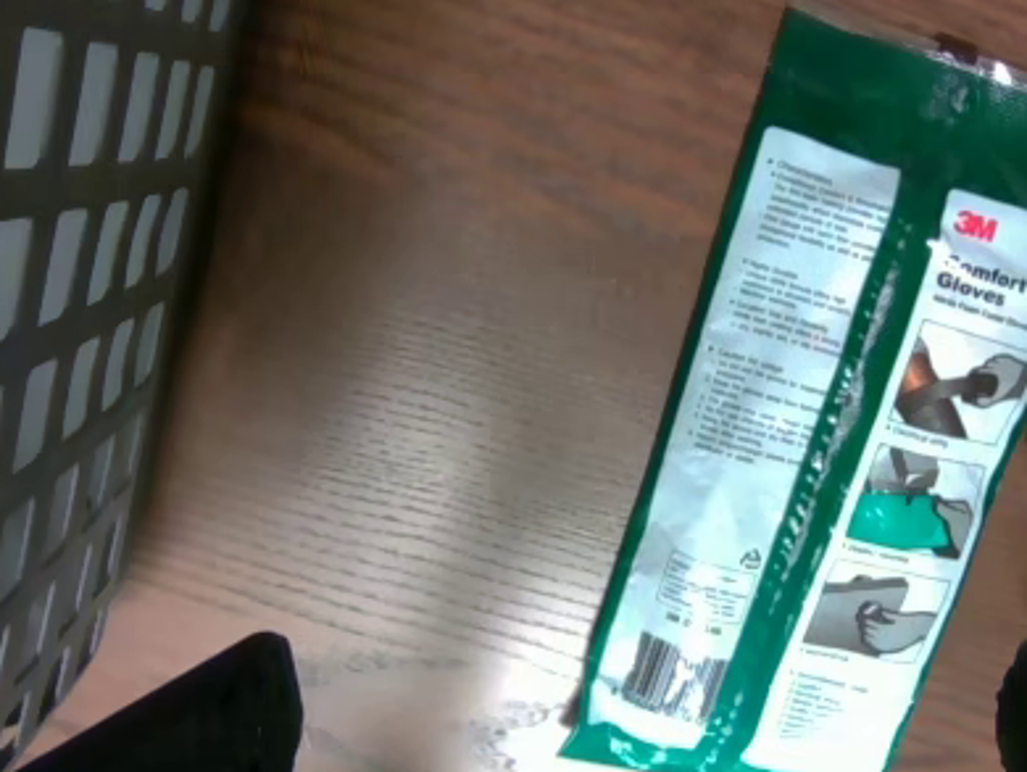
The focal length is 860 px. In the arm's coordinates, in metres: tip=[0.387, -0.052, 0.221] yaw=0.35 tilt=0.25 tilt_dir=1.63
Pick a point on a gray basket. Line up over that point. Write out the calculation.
Gray basket: at (14, 27)
Spot straight below the gripper: (595, 337)
Gap right in the image ~ -0.103 m
Gap up in the image ~ 0.081 m
Image right, in the arm's axes = (cos(yaw), sin(yaw)) = (cos(0.35), sin(0.35)) = (0.939, 0.343)
Image up, in the arm's axes = (-sin(yaw), cos(yaw)) = (-0.343, 0.939)
Move = gap right * image right + gap up * image up = -0.103 * (0.939, 0.343) + 0.081 * (-0.343, 0.939) = (-0.124, 0.041) m
New position = tip + move = (0.387, -0.052) + (-0.124, 0.041) = (0.263, -0.011) m
Distance to move = sqrt((-0.124)**2 + 0.041**2) = 0.131 m
Already lined up (within 0.02 m)? 0.131 >= 0.02, so no
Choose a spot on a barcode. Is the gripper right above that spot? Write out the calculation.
Barcode: at (670, 686)
Spot straight below the gripper: (595, 337)
Gap right in the image ~ 0.029 m
Gap up in the image ~ -0.139 m
Image right, in the arm's axes = (cos(yaw), sin(yaw)) = (cos(0.35), sin(0.35)) = (0.939, 0.343)
Image up, in the arm's axes = (-sin(yaw), cos(yaw)) = (-0.343, 0.939)
Move = gap right * image right + gap up * image up = 0.029 * (0.939, 0.343) + (-0.139) * (-0.343, 0.939) = (0.075, -0.121) m
New position = tip + move = (0.387, -0.052) + (0.075, -0.121) = (0.462, -0.173) m
Distance to move = sqrt(0.075**2 + (-0.121)**2) = 0.142 m
Lined up (within 0.02 m)? 0.142 >= 0.02, so no
